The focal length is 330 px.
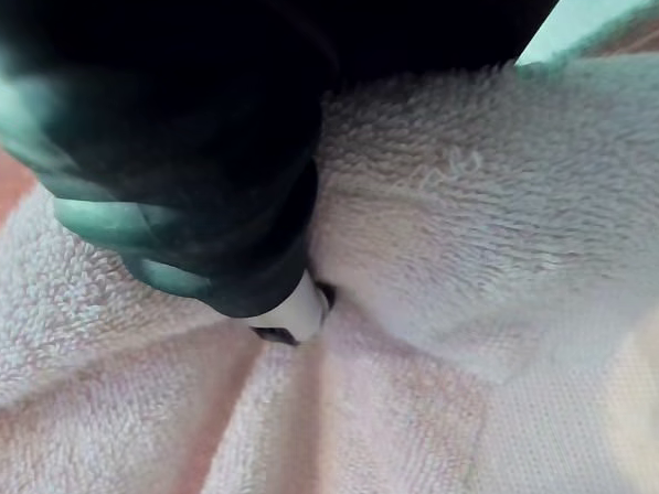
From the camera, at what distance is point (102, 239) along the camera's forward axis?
0.063 m

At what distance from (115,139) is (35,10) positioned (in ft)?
0.051

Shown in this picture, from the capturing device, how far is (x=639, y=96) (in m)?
0.076

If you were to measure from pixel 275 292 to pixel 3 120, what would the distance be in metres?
0.048

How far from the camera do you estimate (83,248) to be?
2.63 inches

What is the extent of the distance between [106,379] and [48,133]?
0.189ft

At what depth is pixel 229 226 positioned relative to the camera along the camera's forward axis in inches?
2.47

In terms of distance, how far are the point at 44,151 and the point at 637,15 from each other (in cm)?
17.4

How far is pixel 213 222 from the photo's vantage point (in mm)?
61

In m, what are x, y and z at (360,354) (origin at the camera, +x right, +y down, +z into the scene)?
(0.009, 0.032, 0.098)

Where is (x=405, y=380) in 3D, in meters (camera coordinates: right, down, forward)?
(0.022, 0.039, 0.097)

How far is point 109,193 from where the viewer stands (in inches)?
2.11

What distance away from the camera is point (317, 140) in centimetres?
6.6

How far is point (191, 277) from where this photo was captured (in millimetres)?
67

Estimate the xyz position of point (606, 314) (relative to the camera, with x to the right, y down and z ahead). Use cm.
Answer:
(8.8, 2.2, 10.5)

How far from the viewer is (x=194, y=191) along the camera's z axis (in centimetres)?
5.5
